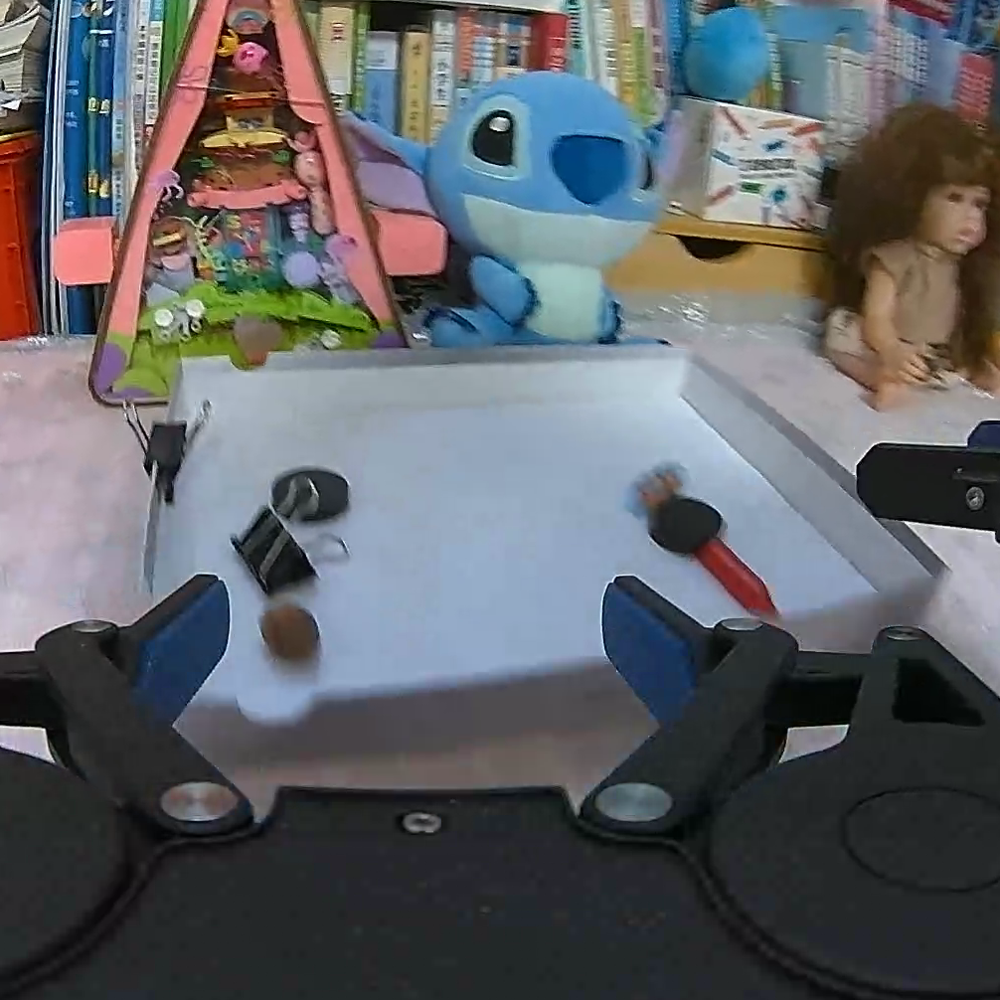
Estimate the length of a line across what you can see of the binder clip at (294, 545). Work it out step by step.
Physical span: about 3.4 cm
Endpoints: (268, 506), (316, 578)
Span in the image = sqrt((316 - 268)^2 + (578 - 506)^2) = 87 px
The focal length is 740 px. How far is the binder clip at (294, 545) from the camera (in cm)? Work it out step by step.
Distance from the camera = focal length * physical span / span in the image = 740 * 3.4 / 87 = 28.9 cm
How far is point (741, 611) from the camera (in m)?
0.271
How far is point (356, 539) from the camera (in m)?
0.299
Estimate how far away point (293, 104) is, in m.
0.346
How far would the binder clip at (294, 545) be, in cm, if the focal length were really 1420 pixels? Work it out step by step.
Distance from the camera = focal length * physical span / span in the image = 1420 * 3.4 / 87 = 55.5 cm
